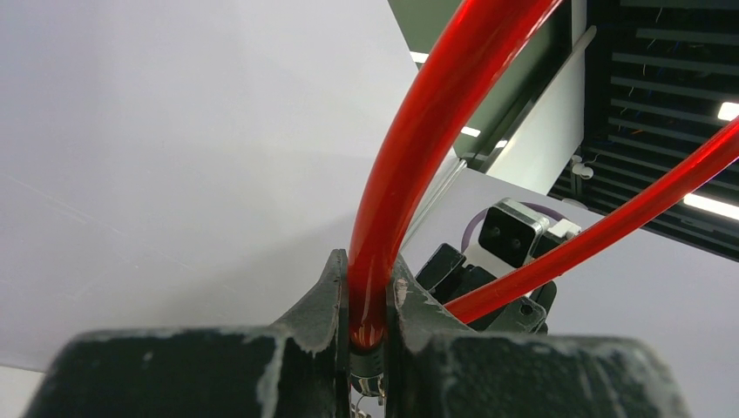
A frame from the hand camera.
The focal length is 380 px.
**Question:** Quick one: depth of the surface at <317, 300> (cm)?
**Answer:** roughly 9.4 centimetres

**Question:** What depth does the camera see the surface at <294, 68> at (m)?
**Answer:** roughly 0.726 metres

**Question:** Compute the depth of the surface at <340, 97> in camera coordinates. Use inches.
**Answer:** roughly 32.7 inches

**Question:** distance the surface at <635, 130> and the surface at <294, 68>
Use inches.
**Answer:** roughly 84.8 inches

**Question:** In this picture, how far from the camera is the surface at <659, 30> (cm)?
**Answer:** roughly 158.5 centimetres

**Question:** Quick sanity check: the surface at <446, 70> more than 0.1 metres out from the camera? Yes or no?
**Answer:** no

